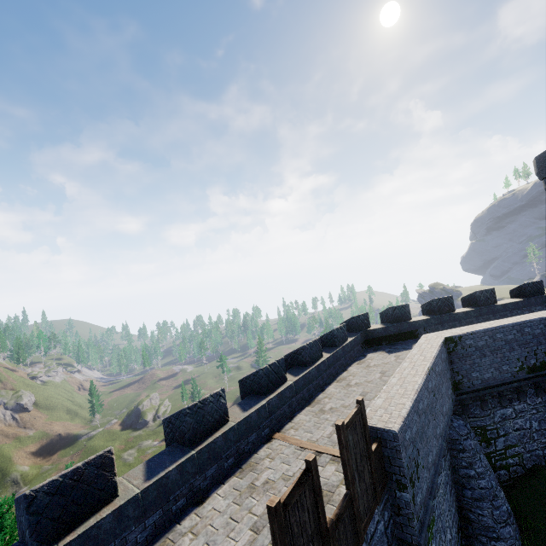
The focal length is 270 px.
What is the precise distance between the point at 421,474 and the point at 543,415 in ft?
37.7

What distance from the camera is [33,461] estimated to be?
205 ft

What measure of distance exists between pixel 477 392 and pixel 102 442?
8194 centimetres

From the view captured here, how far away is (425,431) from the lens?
7820 mm

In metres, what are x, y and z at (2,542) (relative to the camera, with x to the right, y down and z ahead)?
(-8.98, 8.93, 9.05)

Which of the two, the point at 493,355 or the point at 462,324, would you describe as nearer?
the point at 493,355

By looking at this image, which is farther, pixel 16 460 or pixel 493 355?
pixel 16 460

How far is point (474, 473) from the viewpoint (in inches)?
450

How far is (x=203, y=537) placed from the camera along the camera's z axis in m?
5.41

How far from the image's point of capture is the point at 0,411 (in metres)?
69.6

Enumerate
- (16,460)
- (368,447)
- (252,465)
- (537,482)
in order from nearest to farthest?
(368,447) < (252,465) < (537,482) < (16,460)

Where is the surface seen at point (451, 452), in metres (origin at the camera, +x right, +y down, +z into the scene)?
(7.79, 7.83, 11.91)

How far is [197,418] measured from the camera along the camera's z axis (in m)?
7.04

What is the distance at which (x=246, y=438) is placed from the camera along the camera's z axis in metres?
7.86

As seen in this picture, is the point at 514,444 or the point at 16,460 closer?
the point at 514,444

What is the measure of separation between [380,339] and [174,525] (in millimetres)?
13553

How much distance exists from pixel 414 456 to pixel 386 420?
1220 mm

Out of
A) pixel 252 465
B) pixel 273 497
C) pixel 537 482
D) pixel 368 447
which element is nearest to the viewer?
pixel 273 497

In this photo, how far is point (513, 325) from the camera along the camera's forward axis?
12.9 meters

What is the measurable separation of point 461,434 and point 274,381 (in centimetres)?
908

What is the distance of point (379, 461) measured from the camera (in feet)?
20.3

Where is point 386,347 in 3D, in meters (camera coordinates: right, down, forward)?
(6.50, 4.29, 15.70)

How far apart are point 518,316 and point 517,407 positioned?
4.36 m
